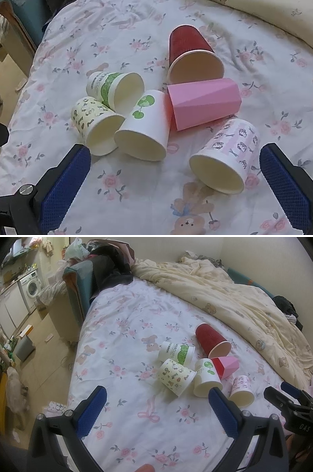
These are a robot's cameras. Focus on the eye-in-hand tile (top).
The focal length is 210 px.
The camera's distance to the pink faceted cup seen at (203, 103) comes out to 26.4 cm.
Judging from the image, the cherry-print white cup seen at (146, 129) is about 9.7 cm long.
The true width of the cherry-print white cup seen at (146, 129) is 6.0 cm.
